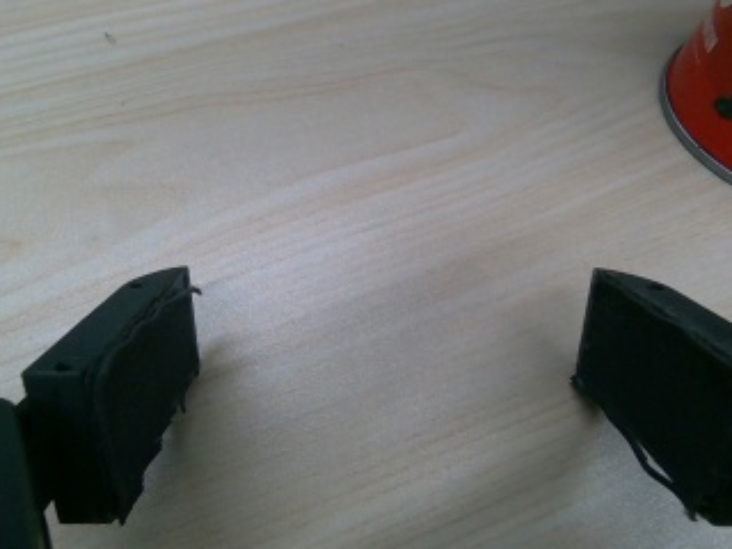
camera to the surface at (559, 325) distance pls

4.3 inches

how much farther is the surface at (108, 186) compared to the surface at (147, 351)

2.0 inches

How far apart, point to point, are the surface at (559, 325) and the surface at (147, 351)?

3.3 inches

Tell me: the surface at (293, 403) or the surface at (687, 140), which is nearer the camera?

the surface at (293, 403)

